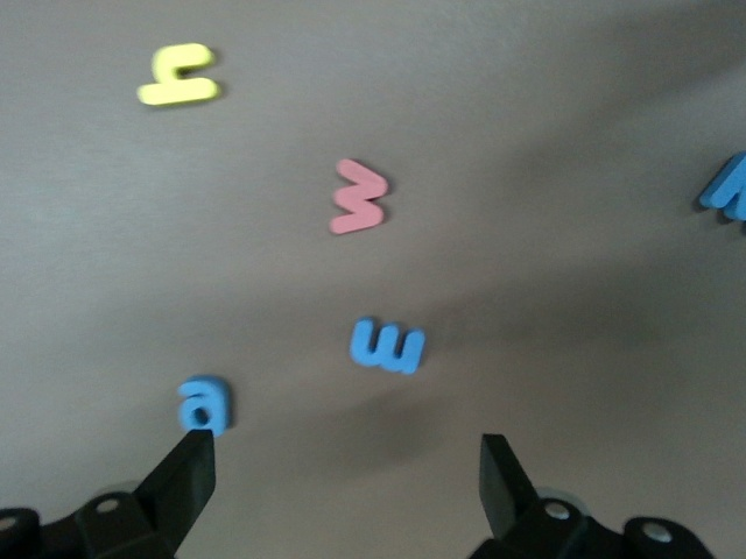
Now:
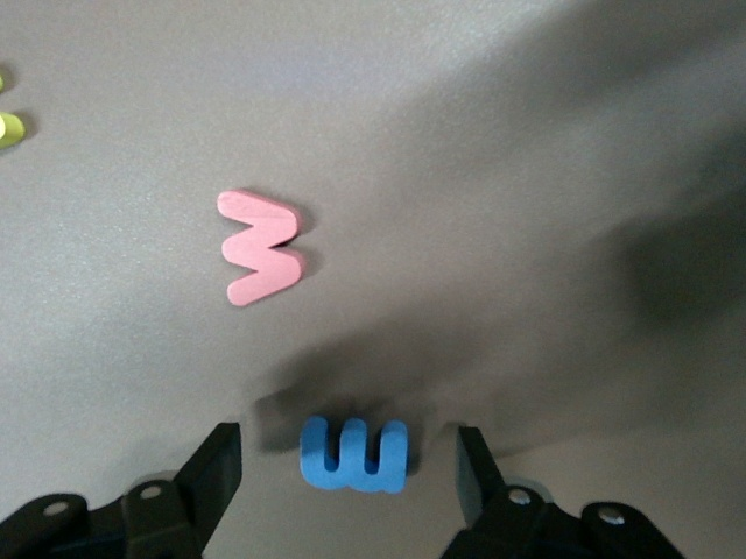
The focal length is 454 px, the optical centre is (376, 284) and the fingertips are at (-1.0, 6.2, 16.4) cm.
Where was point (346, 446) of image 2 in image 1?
[384, 337]
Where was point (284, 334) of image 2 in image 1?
[359, 258]
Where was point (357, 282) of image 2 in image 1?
[413, 232]
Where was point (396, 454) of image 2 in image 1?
[416, 348]
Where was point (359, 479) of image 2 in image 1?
[387, 361]
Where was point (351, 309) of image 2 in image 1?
[405, 248]
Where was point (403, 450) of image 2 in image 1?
[421, 345]
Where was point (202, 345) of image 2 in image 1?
[303, 256]
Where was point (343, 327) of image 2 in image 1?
[398, 259]
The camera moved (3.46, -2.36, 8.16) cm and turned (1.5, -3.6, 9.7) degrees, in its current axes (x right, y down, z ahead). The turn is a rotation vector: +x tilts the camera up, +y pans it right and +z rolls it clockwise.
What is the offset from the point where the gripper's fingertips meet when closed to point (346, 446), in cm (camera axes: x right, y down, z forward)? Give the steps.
In image 1: (384, 337)
Lens distortion: small
Corrected for the turn = (384, 337) rotated by (-1.5, 3.6, -9.7) degrees = (422, 345)
Parallax in y = 345 - 446 = -101 px
Pixels from centre = 345 - 284 = 61 px
Depth = (focal length * move down - pixels from centre * move ahead) / parallax = (454 * (-2.36) - 61 * 8.16) / (-101) = (-1071.44 - 497.76) / (-101) = -1569.2 / (-101) = 15.5 cm
Right of the camera = (x - centre x) * depth / focal length = (346 - 376) * 15.5 / 454 = -1.0 cm
Down from the camera = (y - centre y) * depth / focal length = (446 - 284) * 15.5 / 454 = 5.5 cm
Offset = (right, down, depth) - fingertips = (-1.0, 5.5, 15.5) - (-1.0, 6.2, 16.4) = (0.0, -0.7, -0.9) cm
Is that point where the fingertips would close? yes
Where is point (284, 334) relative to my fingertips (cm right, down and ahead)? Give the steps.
In image 1: (359, 258)
Lens distortion: small
Corrected for the turn = (359, 258) rotated by (-1.5, 3.6, -9.7) degrees = (384, 271)
Parallax in x = 384 - 284 = 100 px
Pixels from centre = 384 - 376 = 8 px
Depth = (focal length * move right - pixels from centre * move ahead) / parallax = (454 * 3.46 - 8 * 8.16) / 100 = (1570.84 - 65.28) / 100 = 1505.56 / 100 = 15.1 cm
Right of the camera = (x - centre x) * depth / focal length = (284 - 376) * 15.1 / 454 = -3.1 cm
Down from the camera = (y - centre y) * depth / focal length = (334 - 284) * 15.1 / 454 = 1.7 cm
Offset = (right, down, depth) - fingertips = (-3.1, 1.7, 15.1) - (-1.0, 6.2, 16.4) = (-2.1, -4.5, -1.3) cm
Is that point where the fingertips would close? no
